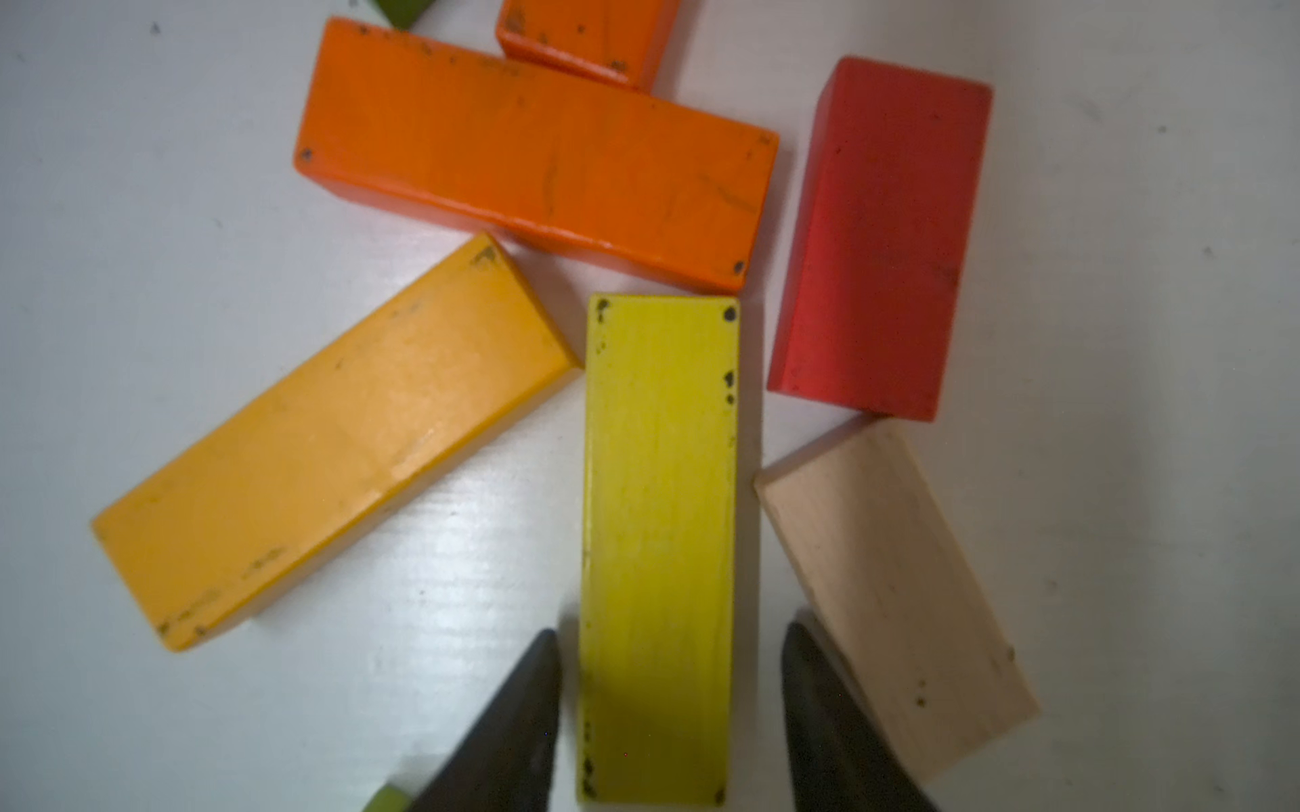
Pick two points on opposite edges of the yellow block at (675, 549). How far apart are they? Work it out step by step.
True size ≈ 2.8 cm
Edges: (582, 548), (735, 551)
Size in the image = √((735 − 582)² + (551 − 548)²) = 153 px
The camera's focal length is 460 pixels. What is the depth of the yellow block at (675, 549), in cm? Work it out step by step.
Depth = focal length × true size / size in the image = 460 × 2.8 / 153 = 8.4 cm
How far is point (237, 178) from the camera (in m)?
0.10
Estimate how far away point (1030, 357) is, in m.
0.10
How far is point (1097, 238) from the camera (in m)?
0.10
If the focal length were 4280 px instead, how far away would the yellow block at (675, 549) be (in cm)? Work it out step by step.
Depth = focal length × true size / size in the image = 4280 × 2.8 / 153 = 78.3 cm
